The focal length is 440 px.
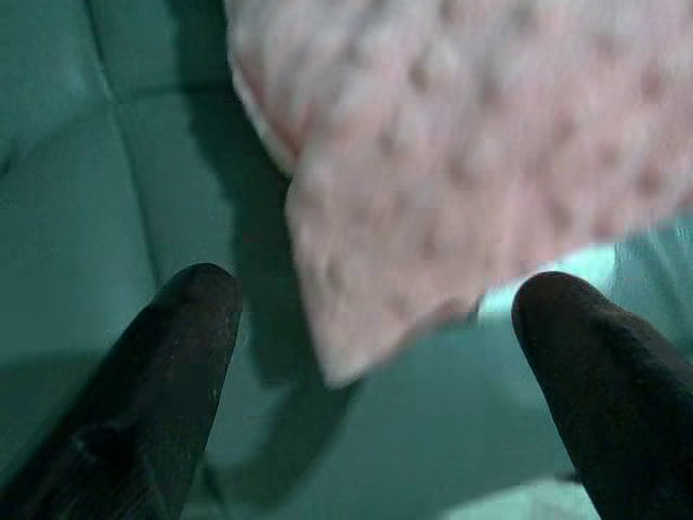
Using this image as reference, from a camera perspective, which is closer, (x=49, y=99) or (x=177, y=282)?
(x=177, y=282)

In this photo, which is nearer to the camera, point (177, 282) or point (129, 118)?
point (177, 282)

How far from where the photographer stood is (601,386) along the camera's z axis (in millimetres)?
72

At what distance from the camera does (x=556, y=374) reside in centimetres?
8.7

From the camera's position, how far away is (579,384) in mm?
78

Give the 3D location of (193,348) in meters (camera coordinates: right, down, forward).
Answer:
(-0.028, 0.016, 0.076)

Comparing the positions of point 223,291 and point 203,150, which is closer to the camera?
point 223,291

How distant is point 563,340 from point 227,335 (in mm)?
68

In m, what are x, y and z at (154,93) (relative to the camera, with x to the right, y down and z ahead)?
(-0.093, -0.076, 0.205)

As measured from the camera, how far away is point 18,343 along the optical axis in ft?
0.56

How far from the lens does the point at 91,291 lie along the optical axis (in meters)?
0.17

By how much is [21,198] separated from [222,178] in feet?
0.29

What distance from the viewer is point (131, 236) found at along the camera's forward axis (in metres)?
0.18

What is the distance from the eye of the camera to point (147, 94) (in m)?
0.20

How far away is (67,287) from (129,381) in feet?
0.46

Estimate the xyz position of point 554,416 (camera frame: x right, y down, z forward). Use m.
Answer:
(0.041, 0.033, 0.090)

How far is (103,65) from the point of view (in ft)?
0.69

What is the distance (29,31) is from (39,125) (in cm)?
4.7

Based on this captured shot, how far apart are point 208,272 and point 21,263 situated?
0.435 ft

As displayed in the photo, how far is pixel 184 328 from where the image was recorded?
0.08 meters

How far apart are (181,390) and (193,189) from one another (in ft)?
0.45
